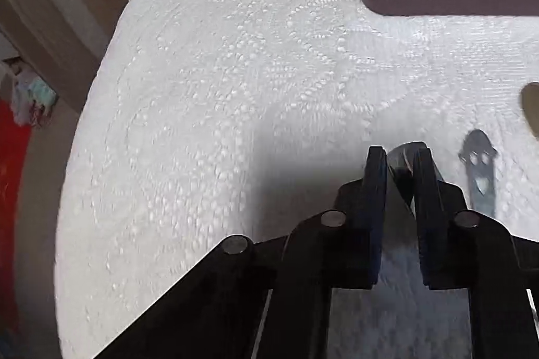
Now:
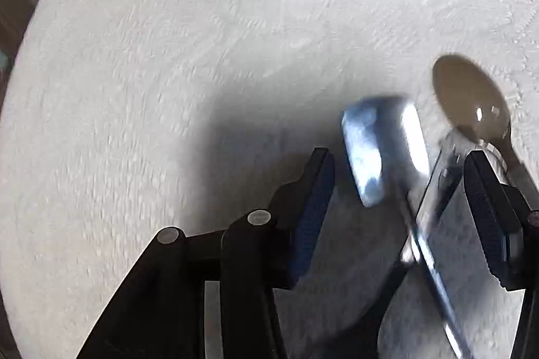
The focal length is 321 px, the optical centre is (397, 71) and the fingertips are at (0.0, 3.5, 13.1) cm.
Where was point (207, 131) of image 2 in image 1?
[327, 159]
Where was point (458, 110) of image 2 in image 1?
out of view
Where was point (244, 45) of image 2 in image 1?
[357, 81]
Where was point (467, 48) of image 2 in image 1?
out of view
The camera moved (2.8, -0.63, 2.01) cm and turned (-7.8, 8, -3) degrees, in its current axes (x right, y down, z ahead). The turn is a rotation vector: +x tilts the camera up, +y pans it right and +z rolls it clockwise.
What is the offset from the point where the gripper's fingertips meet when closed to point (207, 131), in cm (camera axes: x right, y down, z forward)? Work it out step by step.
Same point in image 1: (327, 159)
Lens distortion: too large to triangulate
Depth by eye ~ 11.5 cm
Right of the camera ~ -7.9 cm
Down from the camera ~ 2.5 cm
From the fingertips = (right, down, depth) - fingertips = (-7.9, 2.5, 11.5) - (0.0, 3.5, 13.1) = (-7.9, -1.0, -1.6) cm
Is that point where the fingertips would close? no
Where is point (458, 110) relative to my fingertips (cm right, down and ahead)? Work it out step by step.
Same point in image 1: out of view, so can't triangulate
Depth by eye ~ 14.0 cm
Right of the camera = (x - centre x) * depth / focal length = (458 - 397) * 14.0 / 321 = 2.7 cm
Down from the camera = (y - centre y) * depth / focal length = (110 - 71) * 14.0 / 321 = 1.7 cm
From the fingertips = (right, down, depth) - fingertips = (2.7, 1.7, 14.0) - (0.0, 3.5, 13.1) = (2.7, -1.8, 0.9) cm
Is that point where the fingertips would close? maybe
